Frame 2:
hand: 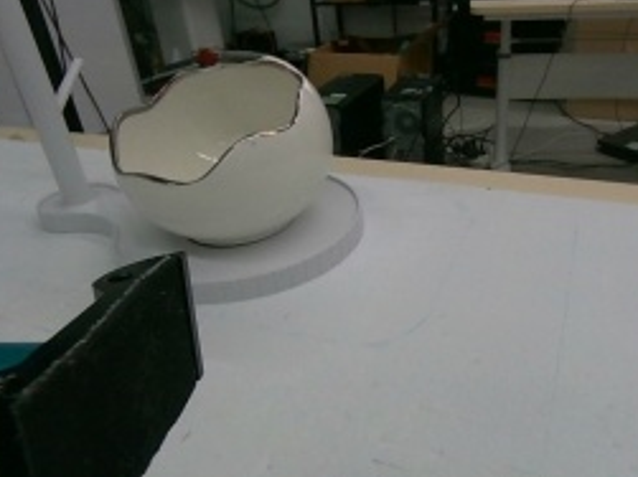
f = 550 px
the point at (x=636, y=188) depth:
0.4 metres
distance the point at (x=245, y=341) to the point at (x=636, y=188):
0.4 metres
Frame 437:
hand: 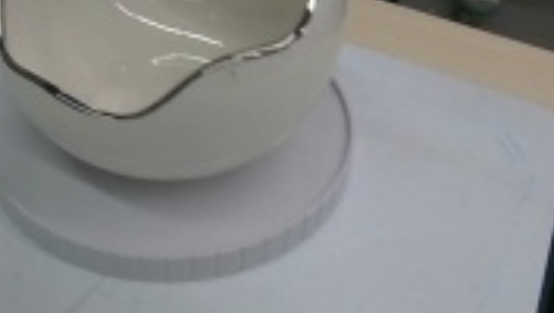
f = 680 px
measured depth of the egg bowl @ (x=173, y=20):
0.3 metres
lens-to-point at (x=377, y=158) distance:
0.3 metres
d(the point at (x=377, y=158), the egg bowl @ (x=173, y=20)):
0.1 metres
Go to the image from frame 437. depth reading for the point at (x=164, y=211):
0.3 metres
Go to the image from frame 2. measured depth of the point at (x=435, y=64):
2.8 metres
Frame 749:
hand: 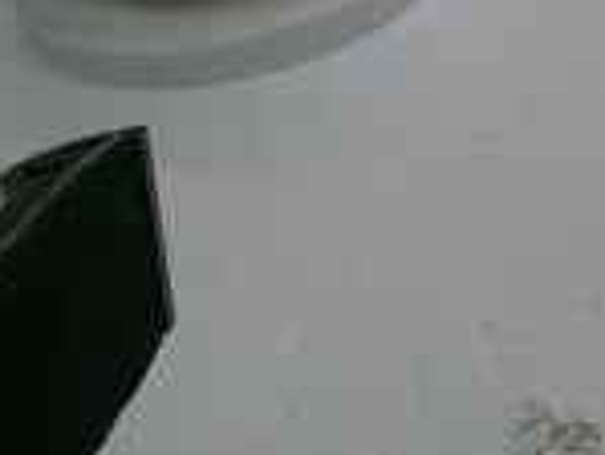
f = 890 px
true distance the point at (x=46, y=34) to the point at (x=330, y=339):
0.2 metres
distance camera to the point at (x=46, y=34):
0.3 metres
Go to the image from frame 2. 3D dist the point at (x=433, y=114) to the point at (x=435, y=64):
1.1 metres
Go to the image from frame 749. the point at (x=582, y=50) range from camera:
0.3 metres
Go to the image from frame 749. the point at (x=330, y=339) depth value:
0.2 metres
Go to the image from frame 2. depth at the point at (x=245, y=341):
0.3 metres
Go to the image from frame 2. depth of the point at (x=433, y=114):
1.9 metres
